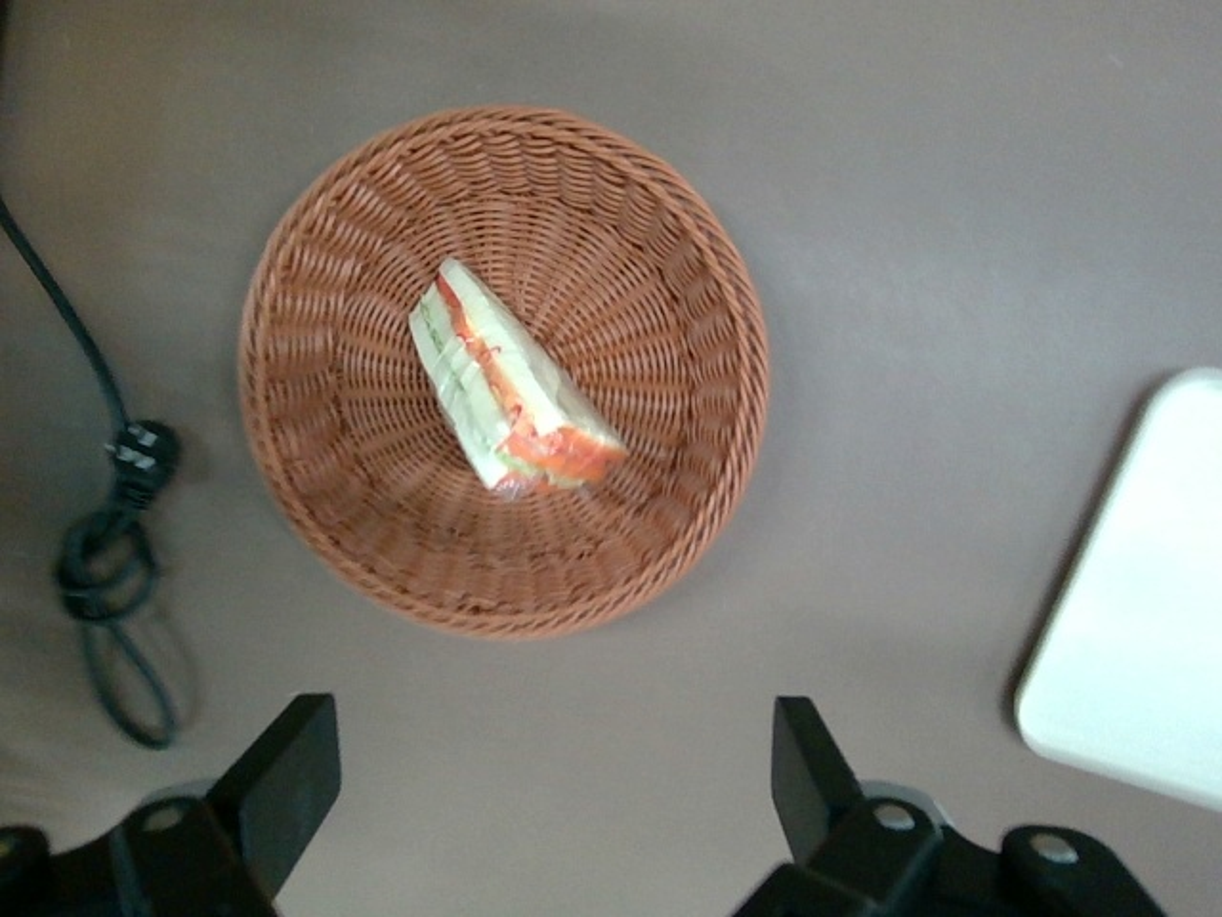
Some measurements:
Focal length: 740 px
[request] i wonder if the wicker basket is wider than 60 cm
(yes/no)
[reply] No
